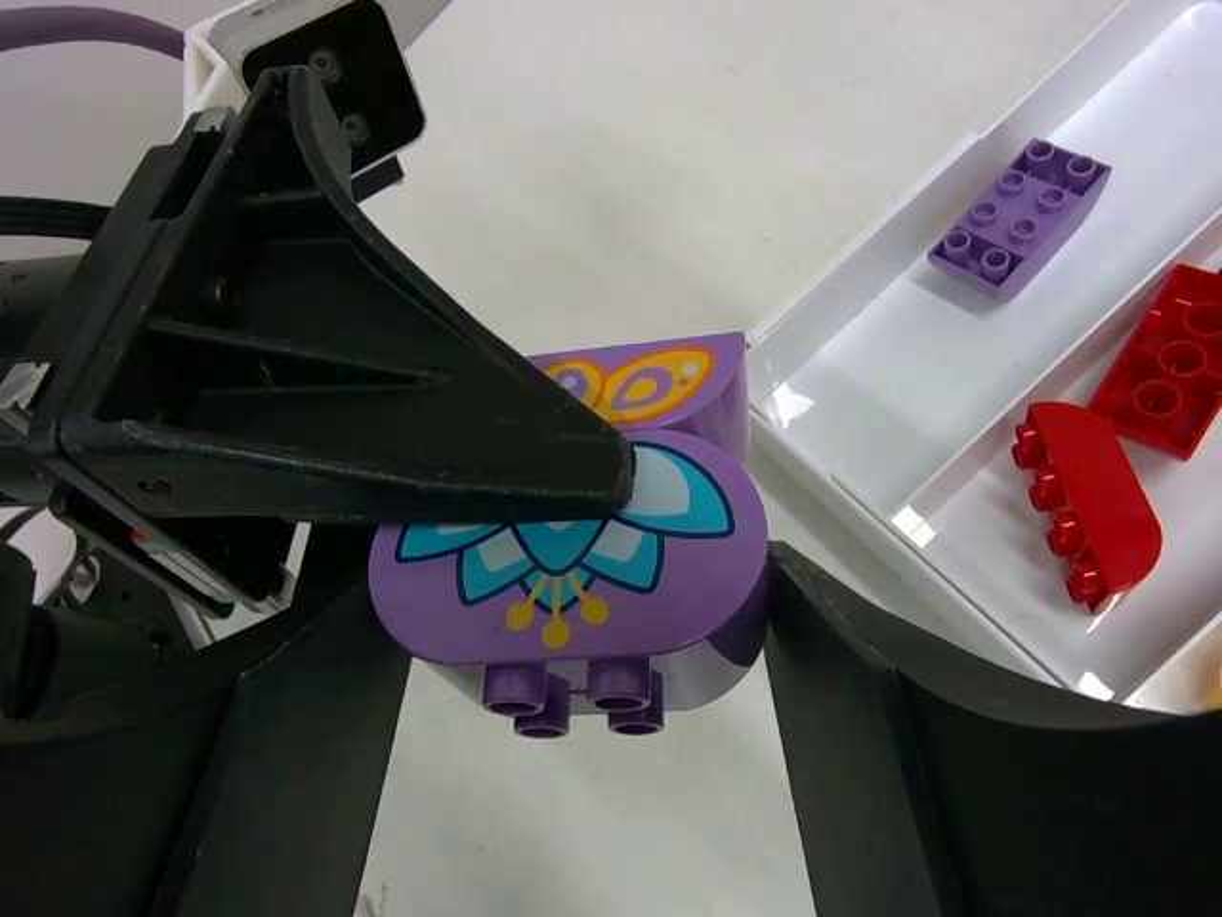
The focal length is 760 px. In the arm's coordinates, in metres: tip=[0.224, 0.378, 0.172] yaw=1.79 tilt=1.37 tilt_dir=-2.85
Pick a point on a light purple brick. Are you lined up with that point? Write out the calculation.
Light purple brick: pixel (1018, 214)
Where the gripper would land, going straight down: (588, 561)
Offset right in the image ~ 0.124 m
Offset up in the image ~ 0.157 m
Image right, in the arm's axes = (cos(yaw), sin(yaw)) = (cos(1.79), sin(1.79)) = (-0.217, 0.976)
Image up, in the arm's axes = (-sin(yaw), cos(yaw)) = (-0.976, -0.217)
Move = offset right * image right + offset up * image up = 0.124 * (-0.217, 0.976) + 0.157 * (-0.976, -0.217) = (-0.180, 0.087) m
Target = tip + move = (0.224, 0.378) + (-0.180, 0.087) = (0.044, 0.465) m
Length of the move = sqrt((-0.180)**2 + 0.087**2) = 0.200 m
Lined up (within 0.02 m)? 0.200 >= 0.02, so no
